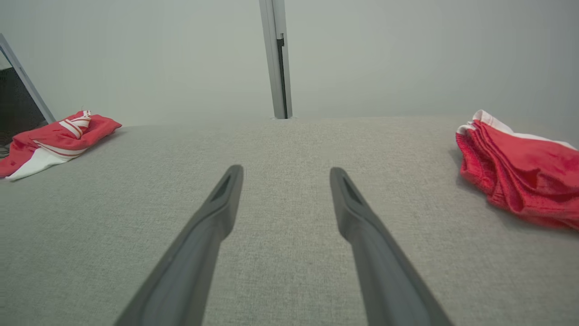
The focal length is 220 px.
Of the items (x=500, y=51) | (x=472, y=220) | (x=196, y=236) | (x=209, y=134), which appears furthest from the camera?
(x=500, y=51)

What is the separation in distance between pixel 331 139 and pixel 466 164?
0.179 meters

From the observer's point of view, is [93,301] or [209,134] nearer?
[93,301]

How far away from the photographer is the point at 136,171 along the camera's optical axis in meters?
0.333

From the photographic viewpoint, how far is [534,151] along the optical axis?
228 millimetres

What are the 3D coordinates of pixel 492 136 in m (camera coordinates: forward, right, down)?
(0.247, 0.237, -0.028)

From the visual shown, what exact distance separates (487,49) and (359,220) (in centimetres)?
76.4

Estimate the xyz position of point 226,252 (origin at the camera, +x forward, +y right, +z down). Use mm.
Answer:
(208, -58, 87)

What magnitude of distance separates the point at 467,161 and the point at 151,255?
0.355 m

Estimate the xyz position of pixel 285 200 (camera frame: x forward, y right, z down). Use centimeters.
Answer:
(25.2, -0.3, 4.6)

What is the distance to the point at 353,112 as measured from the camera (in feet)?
2.351

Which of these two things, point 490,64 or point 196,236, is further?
point 490,64

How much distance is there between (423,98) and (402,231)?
0.598 metres

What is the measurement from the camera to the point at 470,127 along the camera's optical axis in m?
0.273

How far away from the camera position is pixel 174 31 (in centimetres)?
65.4

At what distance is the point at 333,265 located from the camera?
0.620 ft

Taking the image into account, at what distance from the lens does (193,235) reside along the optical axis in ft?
0.227

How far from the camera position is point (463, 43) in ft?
1.847

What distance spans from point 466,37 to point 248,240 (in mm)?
726

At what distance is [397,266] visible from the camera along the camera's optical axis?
61 mm

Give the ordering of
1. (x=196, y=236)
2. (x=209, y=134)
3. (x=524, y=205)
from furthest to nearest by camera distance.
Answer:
(x=209, y=134), (x=524, y=205), (x=196, y=236)

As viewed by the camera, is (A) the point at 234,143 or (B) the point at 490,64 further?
(B) the point at 490,64

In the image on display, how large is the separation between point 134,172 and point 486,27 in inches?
33.32
